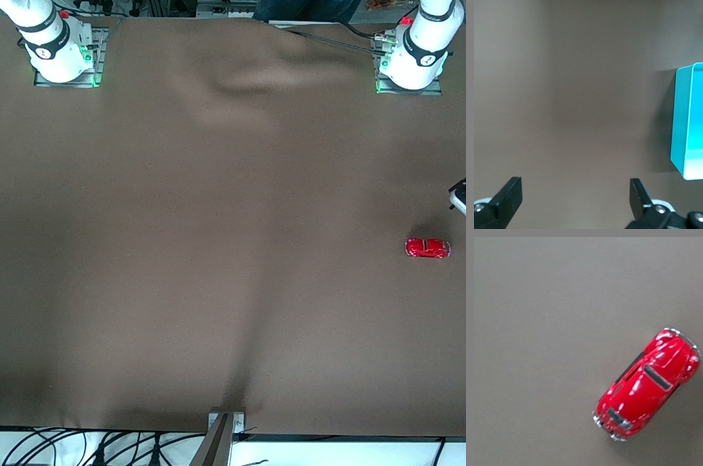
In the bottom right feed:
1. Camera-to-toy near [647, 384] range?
285 millimeters
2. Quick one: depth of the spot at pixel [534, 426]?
370 millimeters
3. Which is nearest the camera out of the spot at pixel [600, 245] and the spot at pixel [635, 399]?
the spot at pixel [635, 399]
